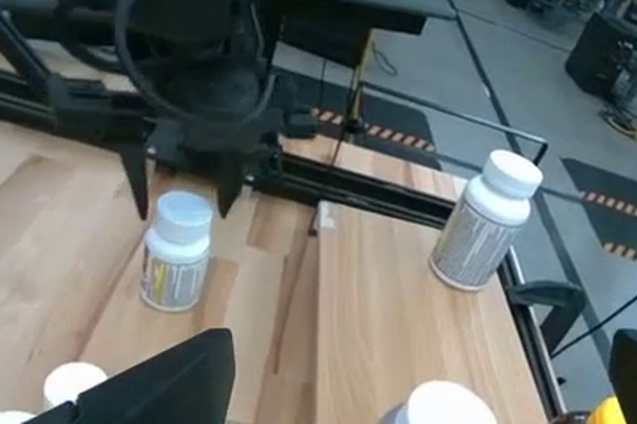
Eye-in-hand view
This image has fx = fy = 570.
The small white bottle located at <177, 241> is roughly 0.048m across.
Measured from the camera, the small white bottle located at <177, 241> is 0.447m away.
